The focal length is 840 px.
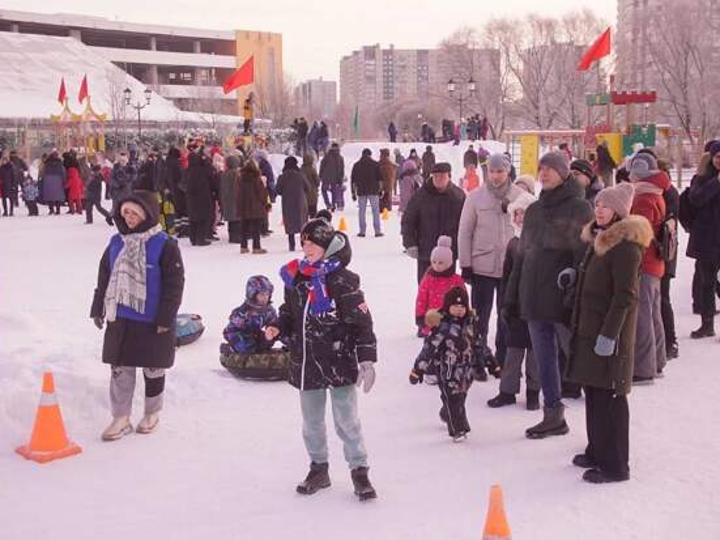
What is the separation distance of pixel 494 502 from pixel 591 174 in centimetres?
363

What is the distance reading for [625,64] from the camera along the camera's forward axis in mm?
62959

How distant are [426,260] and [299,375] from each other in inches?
157

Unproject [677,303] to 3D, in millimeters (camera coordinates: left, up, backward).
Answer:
(-3784, -405, -9900)

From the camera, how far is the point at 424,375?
19.1ft

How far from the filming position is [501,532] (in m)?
3.44

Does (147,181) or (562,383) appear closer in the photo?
(562,383)

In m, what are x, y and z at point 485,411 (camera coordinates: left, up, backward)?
(-0.92, -1.04, -6.13)

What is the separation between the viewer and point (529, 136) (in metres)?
26.1

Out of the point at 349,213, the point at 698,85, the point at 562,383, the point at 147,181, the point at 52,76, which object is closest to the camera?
the point at 562,383

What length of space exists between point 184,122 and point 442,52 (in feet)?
94.6

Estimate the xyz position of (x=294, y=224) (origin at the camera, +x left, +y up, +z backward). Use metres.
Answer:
(1.15, 0.80, -14.68)

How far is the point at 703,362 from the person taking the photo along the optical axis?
7318 millimetres

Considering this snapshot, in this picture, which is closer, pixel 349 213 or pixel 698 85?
pixel 349 213

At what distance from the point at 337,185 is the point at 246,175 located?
8.06 metres

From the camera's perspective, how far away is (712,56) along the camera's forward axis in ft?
153

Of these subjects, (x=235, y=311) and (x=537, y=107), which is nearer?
(x=235, y=311)

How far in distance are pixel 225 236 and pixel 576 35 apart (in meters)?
55.4

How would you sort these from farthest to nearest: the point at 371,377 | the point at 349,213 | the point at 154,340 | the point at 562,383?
the point at 349,213, the point at 562,383, the point at 154,340, the point at 371,377

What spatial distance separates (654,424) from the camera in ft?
18.9

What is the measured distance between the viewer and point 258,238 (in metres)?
14.7

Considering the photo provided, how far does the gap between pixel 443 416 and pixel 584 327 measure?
1.40 metres

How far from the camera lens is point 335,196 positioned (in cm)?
2231
